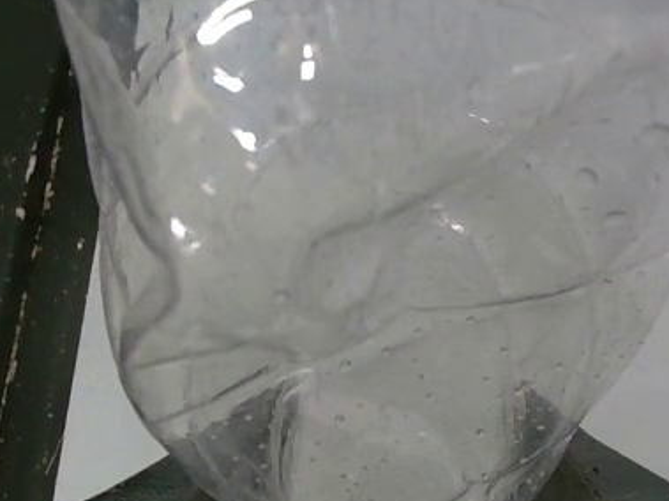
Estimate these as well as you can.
Question: camera to point (x=108, y=159) distance pls
[mm]
Answer: approximately 352 mm

Question: What depth would a depth sensor at the camera report for point (x=34, y=41) (mm)?
Answer: approximately 382 mm

Question: Point (x=39, y=138) is less than 600 mm from camera, true?
Answer: yep

Question: Can you tell me whether point (x=639, y=367) or point (x=634, y=478) is closer to the camera?
Answer: point (x=634, y=478)

Question: Next, the distance between point (x=34, y=41) and point (x=23, y=247). [mm]
Answer: approximately 117 mm

Question: What's the distance to point (x=23, y=247) from the camera position (mm)?
Answer: approximately 334 mm

